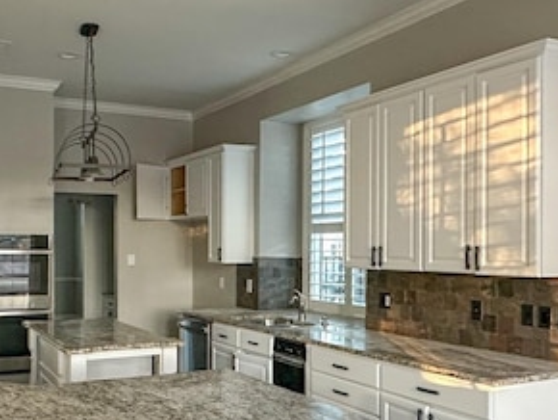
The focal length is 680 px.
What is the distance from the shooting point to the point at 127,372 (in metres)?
3.82

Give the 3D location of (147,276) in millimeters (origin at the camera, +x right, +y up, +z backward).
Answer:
(-1330, -667, -6659)

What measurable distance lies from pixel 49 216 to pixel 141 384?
352cm

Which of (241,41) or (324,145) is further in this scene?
(324,145)

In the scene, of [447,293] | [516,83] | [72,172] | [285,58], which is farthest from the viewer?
[72,172]

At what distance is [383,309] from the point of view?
15.2ft

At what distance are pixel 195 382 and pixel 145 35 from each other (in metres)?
2.80

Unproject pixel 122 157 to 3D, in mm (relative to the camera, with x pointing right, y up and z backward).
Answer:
(-1581, 523, -6734)

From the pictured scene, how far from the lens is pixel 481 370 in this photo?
10.5 feet

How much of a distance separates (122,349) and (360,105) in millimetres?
2072

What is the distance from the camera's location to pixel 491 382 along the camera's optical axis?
119 inches

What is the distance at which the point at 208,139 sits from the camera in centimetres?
684

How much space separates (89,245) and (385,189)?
334cm

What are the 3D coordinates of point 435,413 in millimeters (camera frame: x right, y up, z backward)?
(737, -975, -3277)

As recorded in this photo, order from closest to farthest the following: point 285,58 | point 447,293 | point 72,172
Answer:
1. point 447,293
2. point 285,58
3. point 72,172

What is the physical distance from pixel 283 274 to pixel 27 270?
2.24 meters

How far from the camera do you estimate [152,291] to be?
6679mm

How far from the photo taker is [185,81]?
19.3ft

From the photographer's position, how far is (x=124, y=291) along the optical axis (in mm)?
6504

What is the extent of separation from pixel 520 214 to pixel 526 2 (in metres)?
1.13

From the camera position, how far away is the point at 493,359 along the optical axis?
3.53m

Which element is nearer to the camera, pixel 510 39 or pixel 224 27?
pixel 510 39
